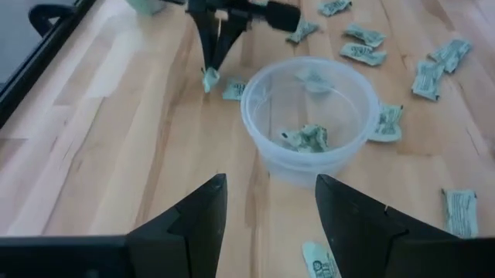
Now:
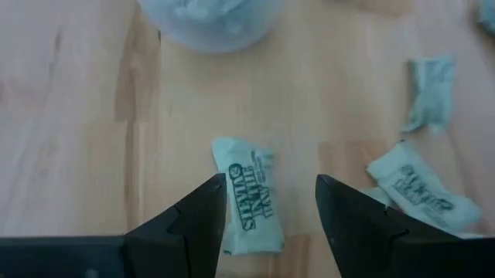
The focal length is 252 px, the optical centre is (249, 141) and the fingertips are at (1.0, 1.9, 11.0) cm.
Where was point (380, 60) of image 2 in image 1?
[418, 189]
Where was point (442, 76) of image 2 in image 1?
[467, 205]
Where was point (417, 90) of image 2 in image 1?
[447, 215]
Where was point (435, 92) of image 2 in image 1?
[462, 217]
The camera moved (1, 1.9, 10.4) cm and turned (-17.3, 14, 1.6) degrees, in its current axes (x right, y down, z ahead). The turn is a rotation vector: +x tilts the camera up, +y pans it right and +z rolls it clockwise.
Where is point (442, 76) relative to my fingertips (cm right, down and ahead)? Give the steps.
In image 1: (467, 205)
Lens distortion: small
Without the rotation = (467, 205) rotated by (17.3, -14, -1.6) degrees = (373, 119)
Shift in x = 373 − 442 = -69 px
Pixels from centre = 373 − 249 = 124 px
Depth = (focal length × move right − pixels from centre × move ahead) ÷ shift = (252 × 1 − 124 × 10.4) ÷ (-69) = (252 − 1289.6) ÷ (-69) = -1037.6 ÷ (-69) = 15.0 cm
Right of the camera ≈ 11.7 cm
Down from the camera ≈ -4.0 cm
From the fingertips = (right, down, depth) − fingertips = (11.7, -4.0, 15.0) − (1.0, 1.9, 11.0) = (10.7, -5.9, 4.0) cm
Between the fingers? no
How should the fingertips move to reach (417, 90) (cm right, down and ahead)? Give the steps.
In image 1: (447, 215)
Lens distortion: small
Without the rotation = (447, 215) rotated by (17.3, -14, -1.6) degrees = (358, 128)
Shift in x = 358 − 417 = -59 px
Pixels from centre = 358 − 249 = 109 px
Depth = (focal length × move right − pixels from centre × move ahead) ÷ shift = (252 × 1 − 109 × 10.4) ÷ (-59) = (252 − 1133.6) ÷ (-59) = -881.6 ÷ (-59) = 14.9 cm
Right of the camera ≈ 10.1 cm
Down from the camera ≈ -3.1 cm
From the fingertips = (right, down, depth) − fingertips = (10.1, -3.1, 14.9) − (1.0, 1.9, 11.0) = (9.1, -5.0, 3.9) cm
Between the fingers? no
